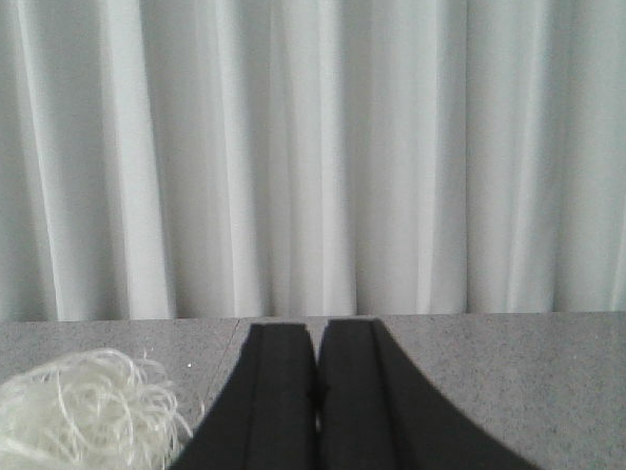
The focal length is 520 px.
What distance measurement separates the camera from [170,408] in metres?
0.410

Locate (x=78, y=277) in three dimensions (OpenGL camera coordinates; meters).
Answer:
(-0.345, -0.063, -0.765)

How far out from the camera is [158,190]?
0.724 meters

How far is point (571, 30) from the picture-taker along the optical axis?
68.1 cm

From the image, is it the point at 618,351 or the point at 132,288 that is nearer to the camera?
the point at 618,351

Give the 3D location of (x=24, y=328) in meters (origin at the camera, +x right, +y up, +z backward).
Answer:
(-0.418, -0.135, -0.757)

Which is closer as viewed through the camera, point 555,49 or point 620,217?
point 555,49

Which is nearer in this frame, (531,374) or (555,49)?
(531,374)

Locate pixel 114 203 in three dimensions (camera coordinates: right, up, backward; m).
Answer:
(-0.289, 0.045, -0.753)

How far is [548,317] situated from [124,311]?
61.9cm

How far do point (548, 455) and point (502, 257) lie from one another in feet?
1.112

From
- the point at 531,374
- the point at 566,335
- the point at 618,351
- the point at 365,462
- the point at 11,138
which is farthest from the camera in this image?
the point at 11,138

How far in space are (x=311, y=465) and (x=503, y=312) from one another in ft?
2.469

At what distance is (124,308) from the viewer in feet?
2.615

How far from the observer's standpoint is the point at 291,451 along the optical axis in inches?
2.84

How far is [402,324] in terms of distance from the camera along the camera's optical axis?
2.399ft

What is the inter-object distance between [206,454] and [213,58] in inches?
27.37

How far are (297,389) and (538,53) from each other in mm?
693

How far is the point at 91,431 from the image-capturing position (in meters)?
0.370

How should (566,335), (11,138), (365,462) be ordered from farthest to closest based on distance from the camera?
(11,138), (566,335), (365,462)

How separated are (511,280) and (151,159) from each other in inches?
21.14

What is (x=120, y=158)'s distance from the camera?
2.372 ft

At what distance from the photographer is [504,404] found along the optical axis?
21.08 inches
